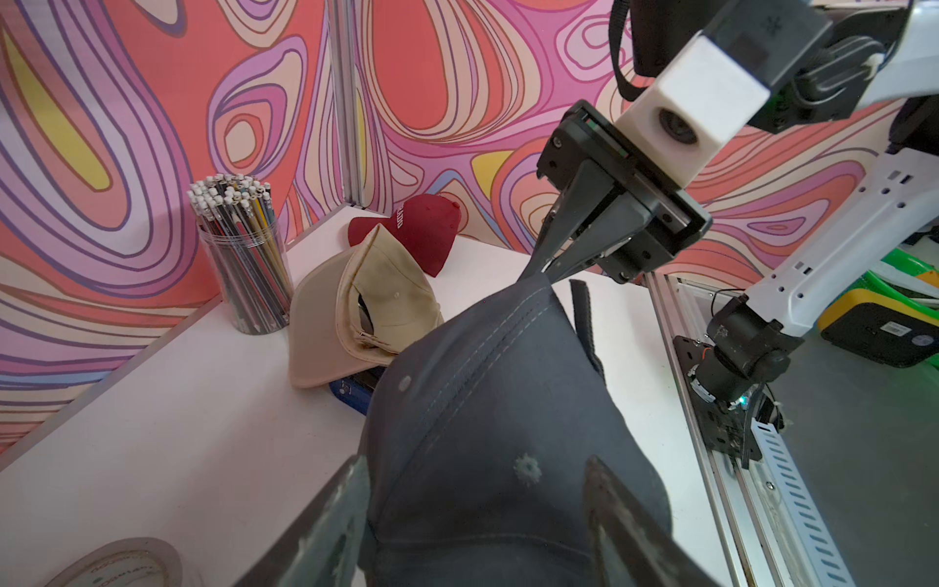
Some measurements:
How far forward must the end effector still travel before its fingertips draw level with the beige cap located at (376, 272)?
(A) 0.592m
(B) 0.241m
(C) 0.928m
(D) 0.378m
D
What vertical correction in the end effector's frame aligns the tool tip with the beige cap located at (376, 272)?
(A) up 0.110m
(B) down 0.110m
B
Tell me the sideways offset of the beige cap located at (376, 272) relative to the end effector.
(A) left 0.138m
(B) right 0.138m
A
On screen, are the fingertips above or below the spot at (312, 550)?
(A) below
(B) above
B
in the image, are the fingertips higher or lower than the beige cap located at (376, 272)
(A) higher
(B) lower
B
